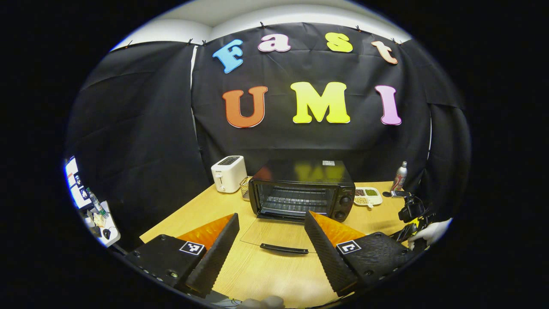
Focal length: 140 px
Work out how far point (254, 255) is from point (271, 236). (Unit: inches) 3.6 inches.
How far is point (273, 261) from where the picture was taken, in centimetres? 26.7 centimetres.
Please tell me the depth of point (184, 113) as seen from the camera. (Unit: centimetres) 73.9 centimetres.
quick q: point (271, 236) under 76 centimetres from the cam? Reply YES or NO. YES.
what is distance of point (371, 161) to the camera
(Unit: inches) 26.4 inches.
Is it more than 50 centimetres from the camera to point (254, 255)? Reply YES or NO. NO.
